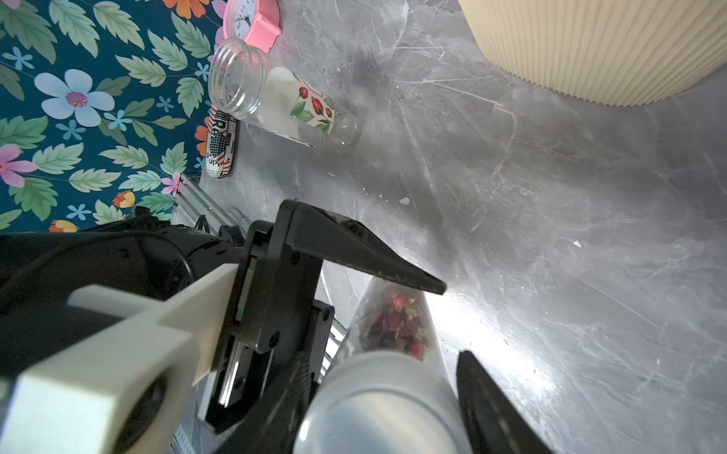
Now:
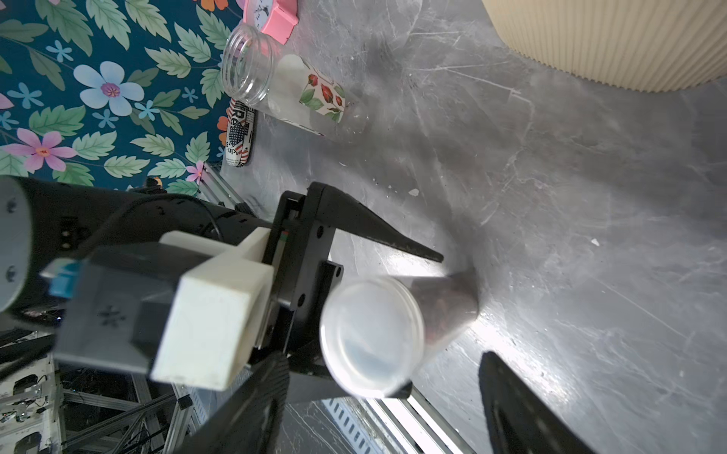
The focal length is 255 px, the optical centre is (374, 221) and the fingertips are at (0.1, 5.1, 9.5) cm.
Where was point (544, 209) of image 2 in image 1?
[529, 214]
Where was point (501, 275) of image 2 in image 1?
[492, 278]
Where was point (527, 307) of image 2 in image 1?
[517, 308]
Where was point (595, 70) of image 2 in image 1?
[571, 86]
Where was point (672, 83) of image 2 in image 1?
[638, 99]
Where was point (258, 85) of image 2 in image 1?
[249, 98]
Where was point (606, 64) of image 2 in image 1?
[581, 80]
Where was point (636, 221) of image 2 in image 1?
[612, 223]
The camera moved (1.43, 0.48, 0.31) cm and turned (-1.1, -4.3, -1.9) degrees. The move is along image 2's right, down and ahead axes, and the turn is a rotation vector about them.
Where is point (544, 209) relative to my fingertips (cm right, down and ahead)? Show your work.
Same point in image 1: (529, 214)
Lens distortion: small
Corrected for the turn = (529, 214) rotated by (1.1, 4.3, 1.9) degrees = (557, 214)
Disparity in x = 557 - 544 = 13 px
Pixels from centre = 557 - 374 = 183 px
Depth = (focal length * move right - pixels from centre * move ahead) / disparity = (255 * 1.43 - 183 * 0.31) / 13 = (364.65 - 56.73) / 13 = 307.92 / 13 = 23.7 cm
Right of the camera = (x - centre x) * depth / focal length = (544 - 374) * 23.7 / 255 = 15.8 cm
Down from the camera = (y - centre y) * depth / focal length = (209 - 221) * 23.7 / 255 = -1.1 cm
Offset = (right, down, depth) - fingertips = (15.8, -1.1, 23.7) - (0.1, 5.1, 9.5) = (15.7, -6.2, 14.2) cm
Between the fingers? no
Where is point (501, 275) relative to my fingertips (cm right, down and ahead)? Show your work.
Same point in image 1: (492, 278)
Lens distortion: small
Corrected for the turn = (492, 278) rotated by (1.1, 4.3, 1.9) degrees = (514, 279)
Disparity in x = 514 - 501 = 13 px
Pixels from centre = 514 - 374 = 140 px
Depth = (focal length * move right - pixels from centre * move ahead) / disparity = (255 * 1.43 - 140 * 0.31) / 13 = (364.65 - 43.4) / 13 = 321.25 / 13 = 24.7 cm
Right of the camera: about 12.3 cm
Down from the camera: about 4.9 cm
Offset = (right, down, depth) - fingertips = (12.3, 4.9, 24.7) - (0.1, 5.1, 9.5) = (12.2, -0.2, 15.2) cm
Between the fingers? no
